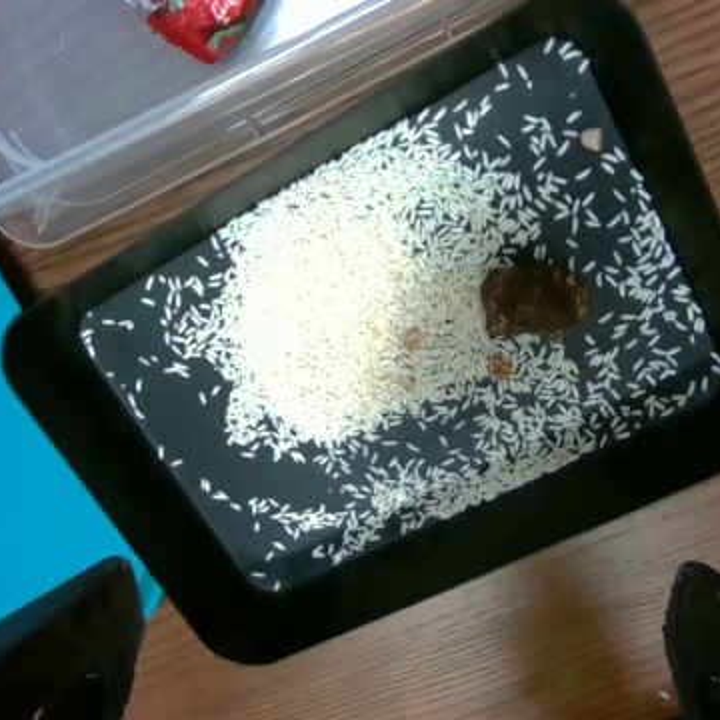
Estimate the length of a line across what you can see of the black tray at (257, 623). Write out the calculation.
Actual size ≈ 27.3 cm
Opposite edges: (81, 474), (710, 200)
Apparent size = √((710 − 81)² + (474 − 200)²) = 686 px
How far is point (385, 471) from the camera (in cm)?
30.4
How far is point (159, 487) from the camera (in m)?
0.31
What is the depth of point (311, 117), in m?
0.26
